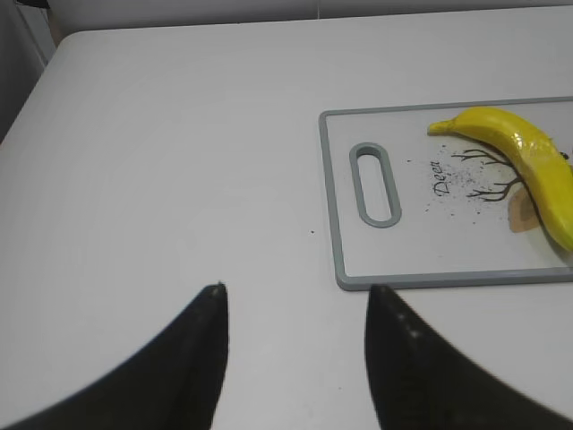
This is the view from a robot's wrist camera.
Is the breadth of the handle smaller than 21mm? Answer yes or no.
No
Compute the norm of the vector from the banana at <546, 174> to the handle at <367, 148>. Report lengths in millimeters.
About 167mm.
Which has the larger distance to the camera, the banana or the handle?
The handle, by depth.
